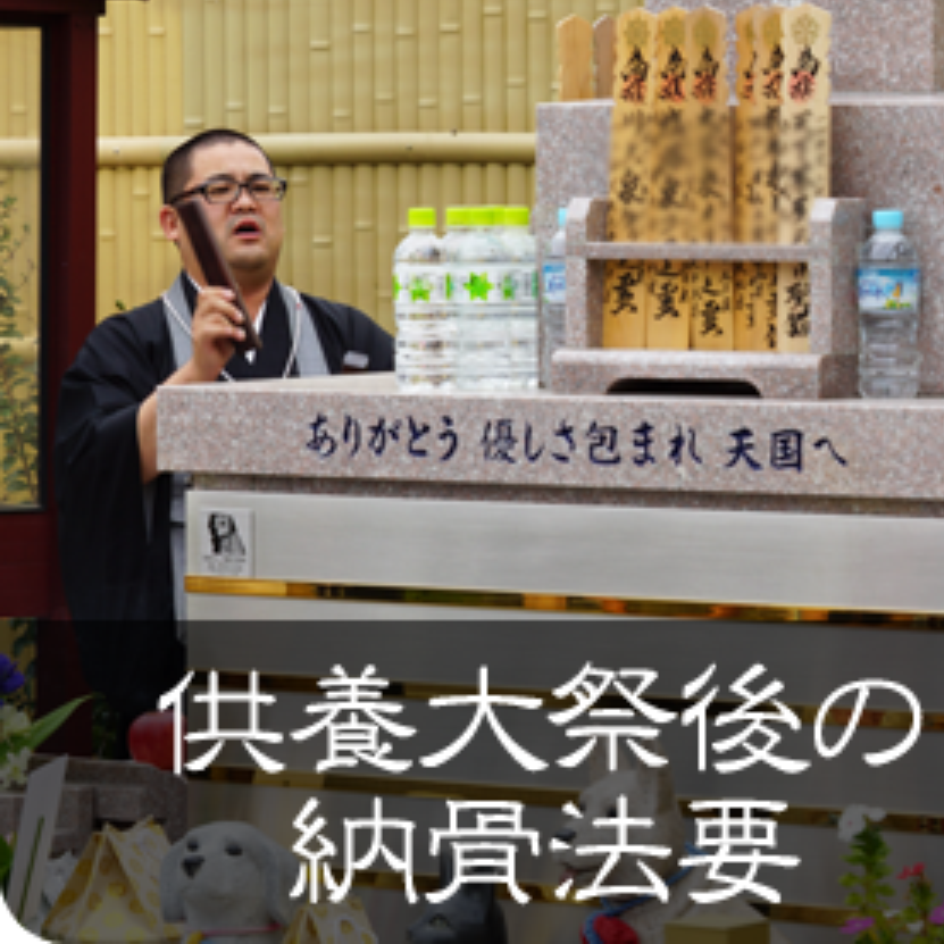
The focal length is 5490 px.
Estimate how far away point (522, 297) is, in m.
11.133
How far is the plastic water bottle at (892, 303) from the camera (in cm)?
1043.7
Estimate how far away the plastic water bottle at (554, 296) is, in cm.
1130.5
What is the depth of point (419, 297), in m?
10.977
